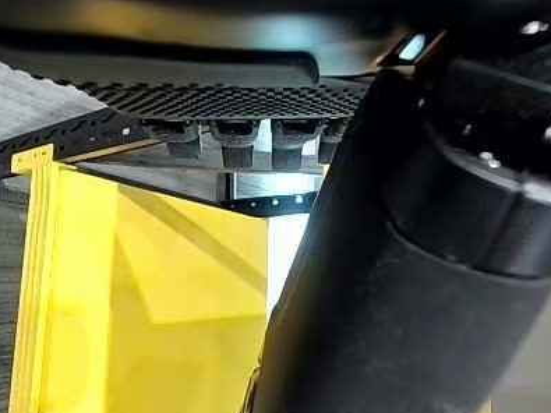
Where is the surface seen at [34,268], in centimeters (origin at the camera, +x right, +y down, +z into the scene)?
(-27.2, 7.0, 47.2)

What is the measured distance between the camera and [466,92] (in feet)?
0.202

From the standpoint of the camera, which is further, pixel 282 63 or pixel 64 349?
pixel 64 349

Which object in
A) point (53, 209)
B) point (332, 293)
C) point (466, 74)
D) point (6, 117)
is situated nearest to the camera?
point (466, 74)

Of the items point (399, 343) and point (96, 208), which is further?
point (96, 208)

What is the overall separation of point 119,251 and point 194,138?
446 mm

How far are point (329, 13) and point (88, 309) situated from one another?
0.529m

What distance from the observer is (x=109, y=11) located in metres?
0.051

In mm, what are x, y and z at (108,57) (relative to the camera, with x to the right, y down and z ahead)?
(-24, -21, 60)

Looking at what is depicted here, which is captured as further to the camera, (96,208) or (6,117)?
(6,117)

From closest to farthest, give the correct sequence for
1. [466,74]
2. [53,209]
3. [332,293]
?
1. [466,74]
2. [332,293]
3. [53,209]

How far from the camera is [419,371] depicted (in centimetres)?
8.0

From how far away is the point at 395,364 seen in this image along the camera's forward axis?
0.081m

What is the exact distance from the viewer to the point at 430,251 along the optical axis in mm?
68

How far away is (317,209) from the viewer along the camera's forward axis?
0.283 ft

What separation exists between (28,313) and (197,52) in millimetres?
505

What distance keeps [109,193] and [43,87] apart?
0.840 ft

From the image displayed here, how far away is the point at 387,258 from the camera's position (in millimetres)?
73

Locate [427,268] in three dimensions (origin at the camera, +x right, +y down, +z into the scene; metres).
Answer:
(0.025, 0.010, 0.070)

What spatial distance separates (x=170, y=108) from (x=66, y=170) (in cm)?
45.2

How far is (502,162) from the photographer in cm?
6.2

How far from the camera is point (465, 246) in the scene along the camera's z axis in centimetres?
6.6
